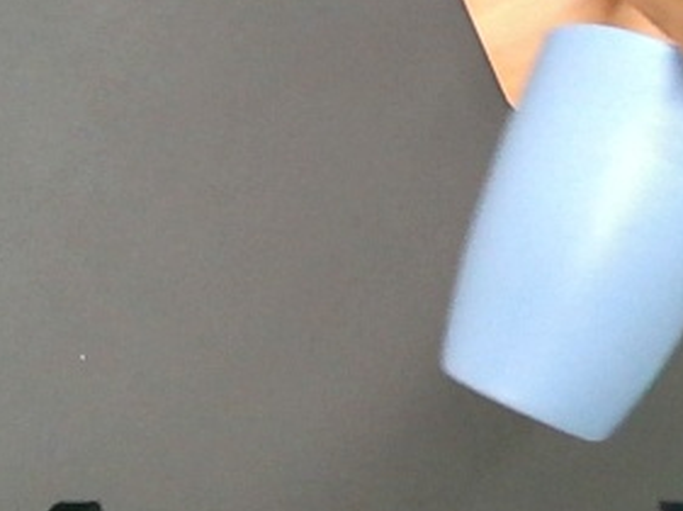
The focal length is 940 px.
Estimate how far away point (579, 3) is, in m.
0.549
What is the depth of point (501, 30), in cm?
55.8
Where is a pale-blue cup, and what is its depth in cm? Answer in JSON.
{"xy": [630, 161], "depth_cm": 24.9}
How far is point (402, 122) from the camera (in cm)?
58.4
